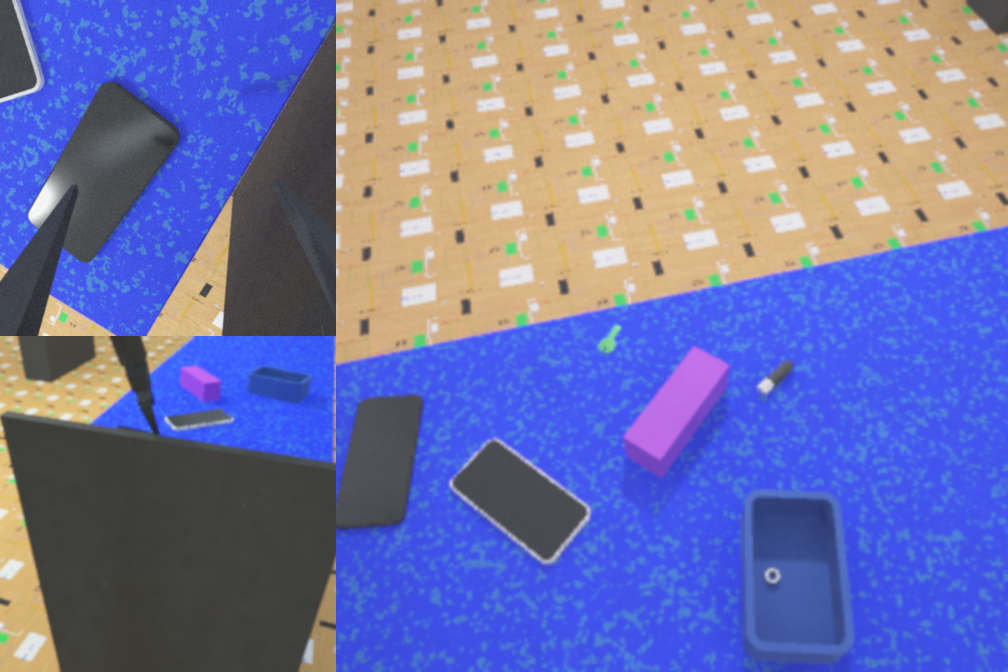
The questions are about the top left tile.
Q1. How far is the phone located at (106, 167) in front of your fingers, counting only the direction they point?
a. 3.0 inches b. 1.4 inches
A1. a. 3.0 inches

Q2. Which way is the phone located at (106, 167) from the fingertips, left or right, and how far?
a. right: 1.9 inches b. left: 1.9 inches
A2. b. left: 1.9 inches

